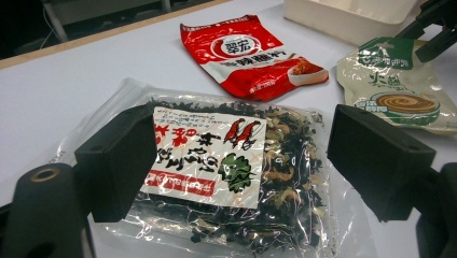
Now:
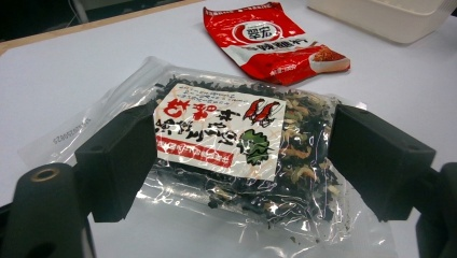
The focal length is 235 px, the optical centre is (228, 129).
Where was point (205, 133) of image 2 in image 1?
[185, 161]
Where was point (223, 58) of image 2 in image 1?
[202, 76]
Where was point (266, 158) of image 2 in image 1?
[249, 184]
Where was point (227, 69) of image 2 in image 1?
[207, 87]
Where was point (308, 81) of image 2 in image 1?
[288, 94]
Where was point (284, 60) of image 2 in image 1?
[263, 76]
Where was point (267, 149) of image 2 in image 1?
[249, 174]
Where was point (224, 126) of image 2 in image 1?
[205, 151]
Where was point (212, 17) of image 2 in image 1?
[190, 33]
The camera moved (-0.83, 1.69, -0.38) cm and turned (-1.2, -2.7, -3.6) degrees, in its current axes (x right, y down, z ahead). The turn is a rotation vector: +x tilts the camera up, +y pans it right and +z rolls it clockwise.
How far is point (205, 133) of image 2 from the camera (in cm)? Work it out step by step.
Same point in image 1: (185, 161)
Lens distortion: small
With the camera's turn undone = (185, 161) rotated by (1.2, 2.7, 3.6) degrees = (195, 153)
Disparity in y = 153 - 133 = 20 px
Pixels from centre = 153 - 129 = 24 px
Depth = (focal length * move down - pixels from centre * move ahead) / disparity = (235 * 1.69 - 24 * (-0.38)) / 20 = (397.15 - (-9.12)) / 20 = 406.27 / 20 = 20.3 cm
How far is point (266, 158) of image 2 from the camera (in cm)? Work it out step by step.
Same point in image 1: (249, 184)
Lens distortion: small
With the camera's turn undone = (249, 184) rotated by (1.2, 2.7, 3.6) degrees = (257, 181)
Disparity in y = 181 - 158 = 23 px
Pixels from centre = 181 - 129 = 52 px
Depth = (focal length * move down - pixels from centre * move ahead) / disparity = (235 * 1.69 - 52 * (-0.38)) / 23 = (397.15 - (-19.76)) / 23 = 416.91 / 23 = 18.1 cm
